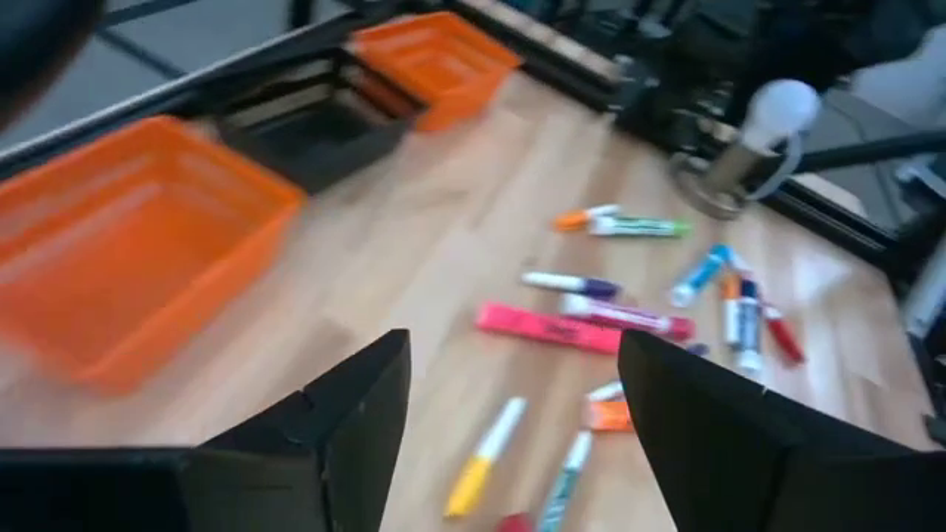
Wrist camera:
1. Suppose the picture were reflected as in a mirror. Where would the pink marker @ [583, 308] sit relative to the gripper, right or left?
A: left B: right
A
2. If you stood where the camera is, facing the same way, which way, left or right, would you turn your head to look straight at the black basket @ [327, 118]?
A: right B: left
B
